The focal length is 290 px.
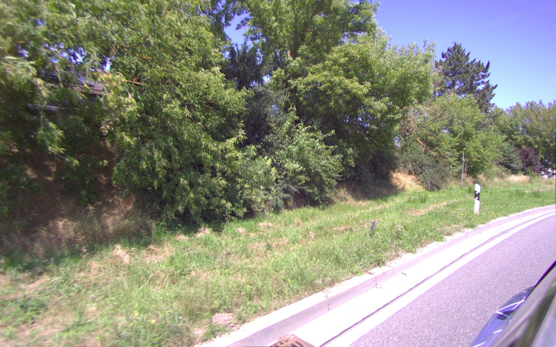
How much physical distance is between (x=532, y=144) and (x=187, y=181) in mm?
61753

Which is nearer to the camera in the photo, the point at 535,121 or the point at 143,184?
the point at 143,184

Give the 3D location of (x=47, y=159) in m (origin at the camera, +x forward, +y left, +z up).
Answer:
(7.38, 5.83, 0.27)

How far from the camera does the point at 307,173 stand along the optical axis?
10.6 meters

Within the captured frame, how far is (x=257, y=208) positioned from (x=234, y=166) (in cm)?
122

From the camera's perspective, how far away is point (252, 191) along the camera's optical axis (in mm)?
7787

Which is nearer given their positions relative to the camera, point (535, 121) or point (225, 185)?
point (225, 185)

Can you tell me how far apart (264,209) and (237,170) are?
1.91 m

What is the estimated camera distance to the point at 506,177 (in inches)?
1178

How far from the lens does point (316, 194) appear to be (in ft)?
35.1

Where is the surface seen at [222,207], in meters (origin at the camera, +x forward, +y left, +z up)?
(7.98, 1.43, -1.00)

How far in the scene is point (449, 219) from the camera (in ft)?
23.4

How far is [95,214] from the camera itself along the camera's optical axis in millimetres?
6527

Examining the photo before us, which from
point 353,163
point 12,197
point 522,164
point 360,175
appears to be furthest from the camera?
point 522,164

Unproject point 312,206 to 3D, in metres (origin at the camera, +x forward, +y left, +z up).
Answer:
(10.46, -1.39, -1.28)

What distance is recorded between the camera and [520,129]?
47847 mm

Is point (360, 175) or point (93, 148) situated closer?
point (93, 148)

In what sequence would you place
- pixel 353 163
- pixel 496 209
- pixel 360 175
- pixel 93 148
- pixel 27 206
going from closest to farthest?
pixel 27 206, pixel 93 148, pixel 496 209, pixel 353 163, pixel 360 175

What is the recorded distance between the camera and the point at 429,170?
18.2m

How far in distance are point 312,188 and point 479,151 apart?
1984 cm

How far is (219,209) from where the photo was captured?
7.21 meters

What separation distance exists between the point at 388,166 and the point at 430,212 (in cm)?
647

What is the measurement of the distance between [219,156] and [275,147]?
313cm
